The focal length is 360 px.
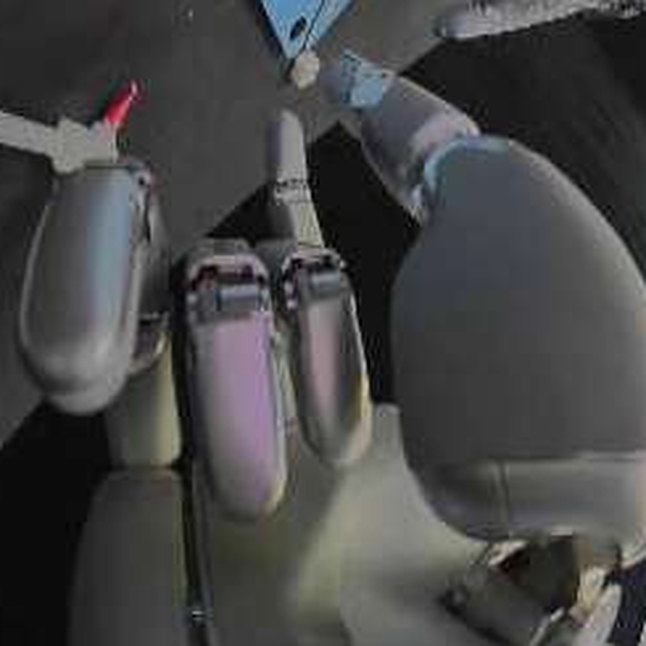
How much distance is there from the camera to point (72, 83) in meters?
0.104

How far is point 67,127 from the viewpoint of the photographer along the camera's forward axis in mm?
115

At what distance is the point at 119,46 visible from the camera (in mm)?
108

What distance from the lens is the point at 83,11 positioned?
0.278 feet

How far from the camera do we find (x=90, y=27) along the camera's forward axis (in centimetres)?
9.2

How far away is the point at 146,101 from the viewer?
0.477ft

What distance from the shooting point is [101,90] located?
0.118m

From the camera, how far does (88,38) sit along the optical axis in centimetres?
9.5

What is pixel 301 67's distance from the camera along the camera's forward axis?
227 mm
